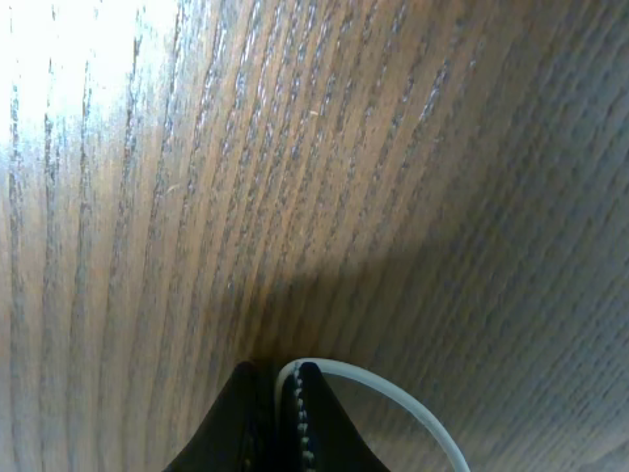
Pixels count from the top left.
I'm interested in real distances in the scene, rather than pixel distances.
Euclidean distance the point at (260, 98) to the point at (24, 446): 104 mm
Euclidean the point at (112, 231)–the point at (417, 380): 76 mm
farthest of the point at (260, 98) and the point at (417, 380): the point at (417, 380)
